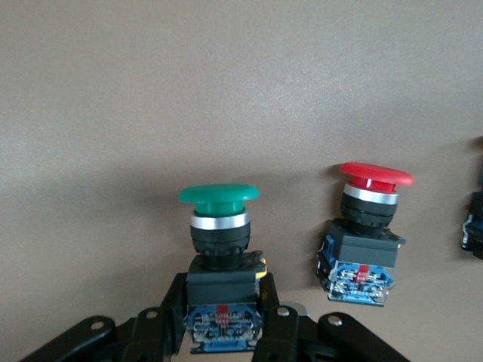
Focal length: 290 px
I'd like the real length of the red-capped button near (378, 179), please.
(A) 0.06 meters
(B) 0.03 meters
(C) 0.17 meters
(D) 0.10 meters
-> B
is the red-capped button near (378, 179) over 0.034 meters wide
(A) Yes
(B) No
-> B
